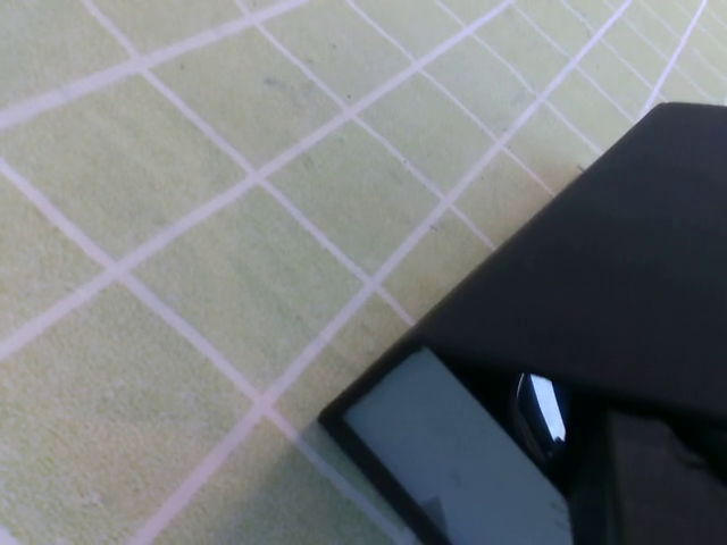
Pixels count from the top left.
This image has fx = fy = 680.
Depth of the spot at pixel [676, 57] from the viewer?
0.379 m.
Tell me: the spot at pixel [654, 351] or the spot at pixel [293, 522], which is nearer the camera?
The spot at pixel [654, 351].
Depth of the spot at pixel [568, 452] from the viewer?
0.109 m.
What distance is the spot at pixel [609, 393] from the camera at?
0.102 m.
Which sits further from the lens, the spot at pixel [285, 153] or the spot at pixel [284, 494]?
The spot at pixel [285, 153].
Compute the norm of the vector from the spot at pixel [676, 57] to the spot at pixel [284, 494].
0.352 m.
